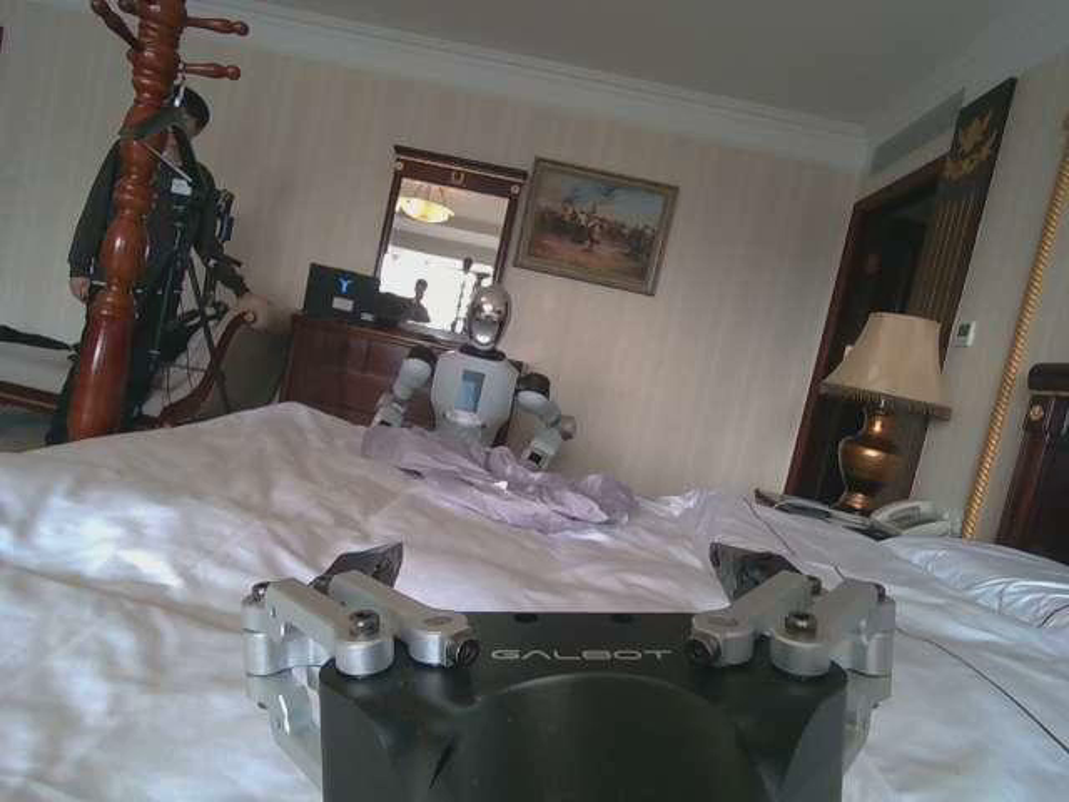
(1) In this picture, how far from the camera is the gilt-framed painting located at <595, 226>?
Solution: 3.62 m
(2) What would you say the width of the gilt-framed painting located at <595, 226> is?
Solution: 0.79 m
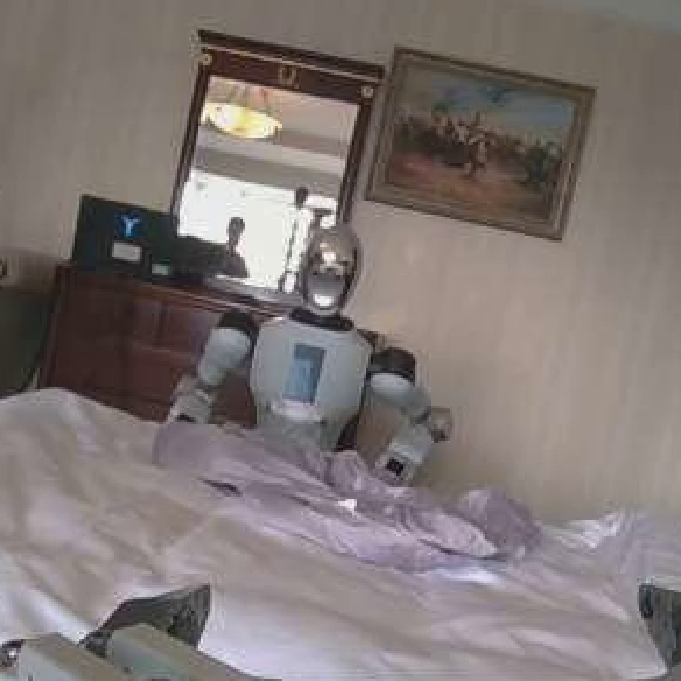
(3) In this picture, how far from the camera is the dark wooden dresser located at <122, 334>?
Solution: 3.23 m
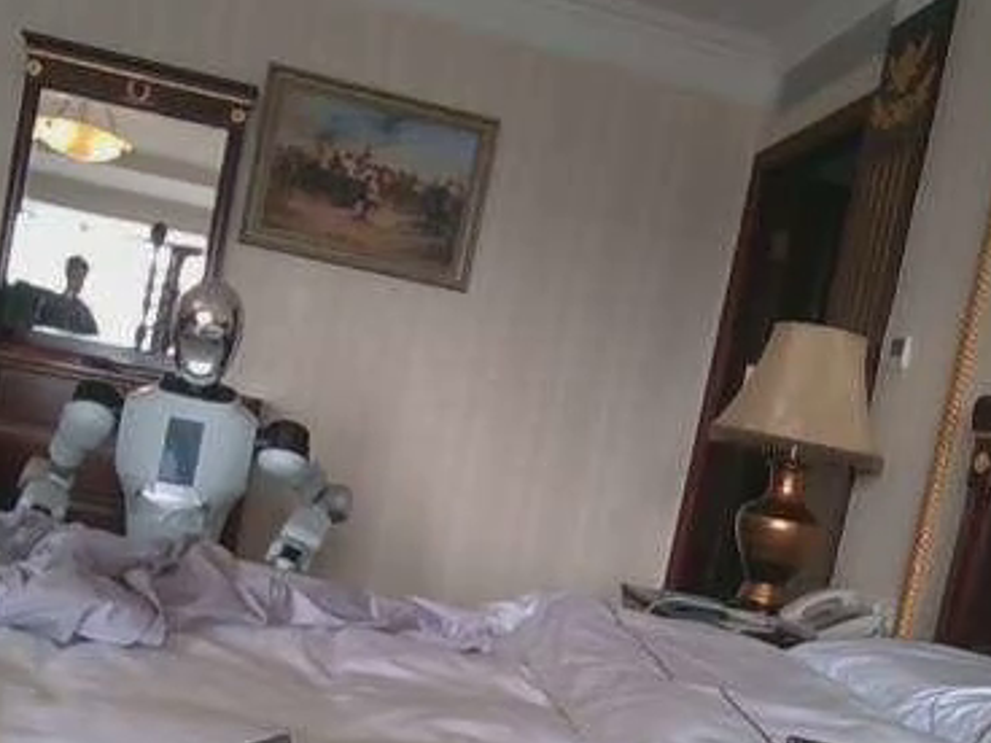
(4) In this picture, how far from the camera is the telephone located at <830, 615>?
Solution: 2.35 m
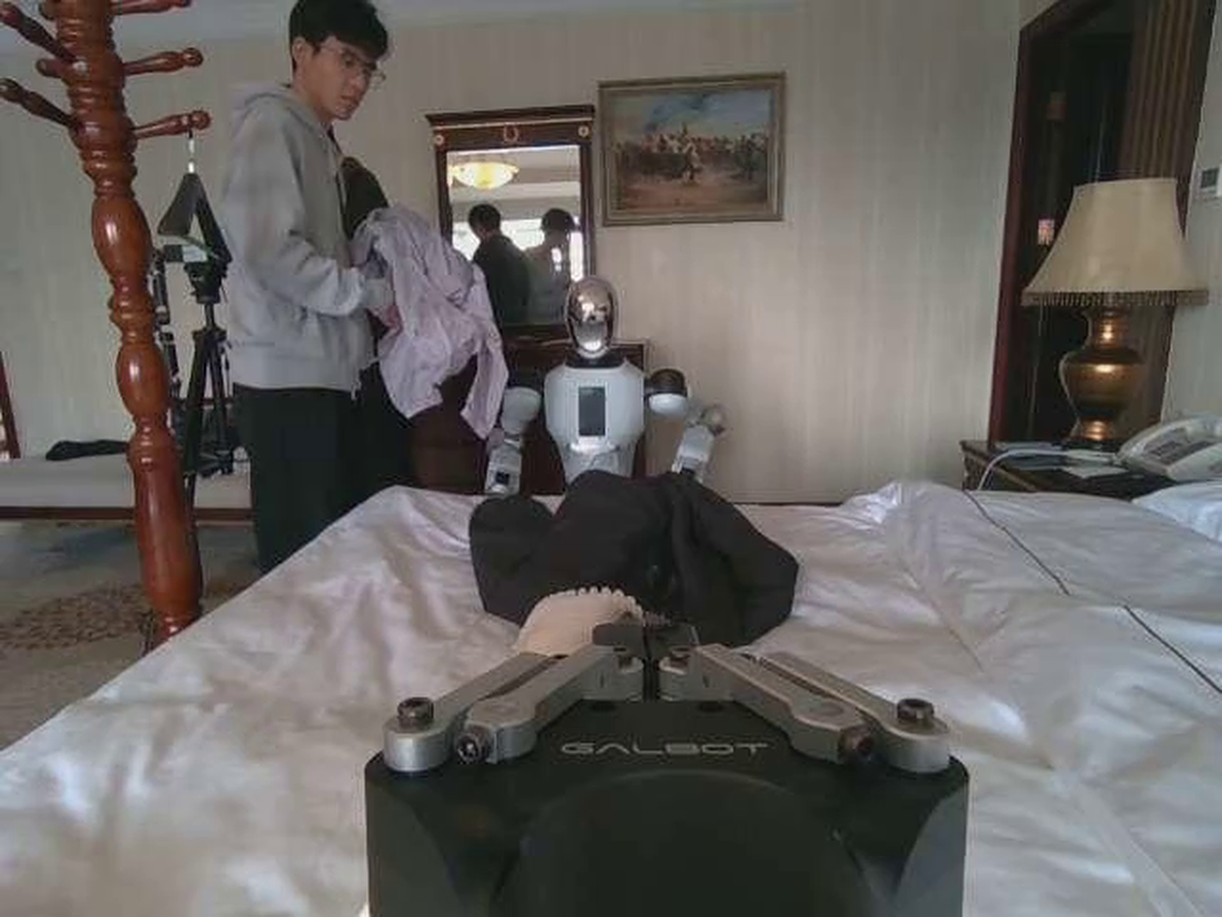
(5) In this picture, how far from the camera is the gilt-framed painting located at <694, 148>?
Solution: 3.29 m
